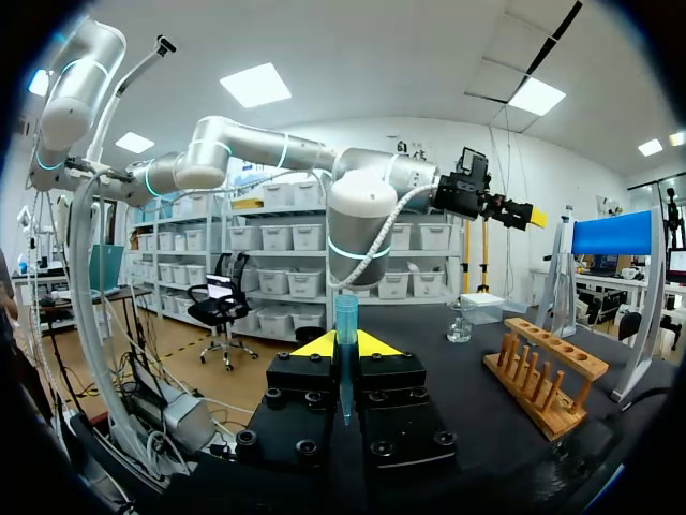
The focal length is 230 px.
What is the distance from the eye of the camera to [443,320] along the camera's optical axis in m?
0.621

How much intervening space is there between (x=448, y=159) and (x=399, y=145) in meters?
0.617

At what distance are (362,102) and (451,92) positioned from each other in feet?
3.329

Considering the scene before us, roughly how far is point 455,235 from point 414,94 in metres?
1.569

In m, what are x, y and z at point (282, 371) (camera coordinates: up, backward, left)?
(-0.046, -0.074, 0.024)

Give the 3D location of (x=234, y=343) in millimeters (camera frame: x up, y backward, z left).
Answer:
(-946, -1951, 1148)

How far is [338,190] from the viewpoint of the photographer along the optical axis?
1.023ft

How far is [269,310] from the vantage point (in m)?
2.178

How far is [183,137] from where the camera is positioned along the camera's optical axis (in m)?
2.448

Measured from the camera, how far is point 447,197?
0.329 m

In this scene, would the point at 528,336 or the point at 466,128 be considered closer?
the point at 528,336

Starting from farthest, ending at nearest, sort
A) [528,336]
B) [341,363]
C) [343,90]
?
[343,90] > [528,336] > [341,363]

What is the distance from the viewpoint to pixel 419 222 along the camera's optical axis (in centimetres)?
232.0

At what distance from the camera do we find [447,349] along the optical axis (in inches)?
16.50

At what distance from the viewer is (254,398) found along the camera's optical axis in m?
1.169

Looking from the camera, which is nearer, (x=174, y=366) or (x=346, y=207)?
(x=346, y=207)

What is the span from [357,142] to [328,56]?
1.162 m
